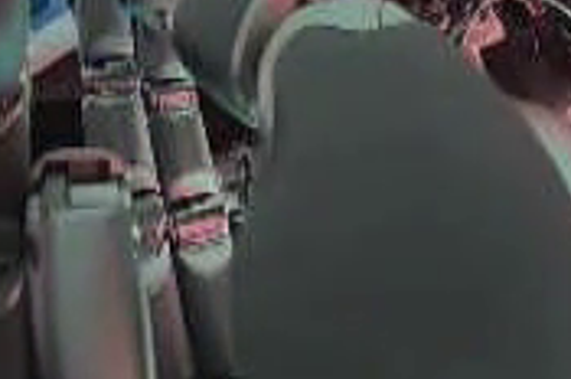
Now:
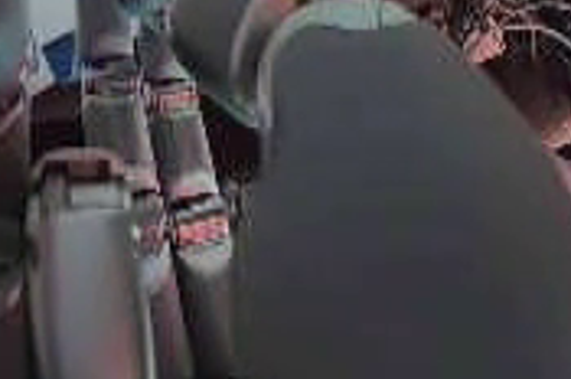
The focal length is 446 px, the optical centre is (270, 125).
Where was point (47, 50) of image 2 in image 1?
out of view
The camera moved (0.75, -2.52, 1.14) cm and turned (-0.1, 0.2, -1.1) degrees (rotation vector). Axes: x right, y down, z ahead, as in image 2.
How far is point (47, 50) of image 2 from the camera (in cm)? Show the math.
Match in image 1: out of view, so can't triangulate
Depth by eye: about 20.4 cm
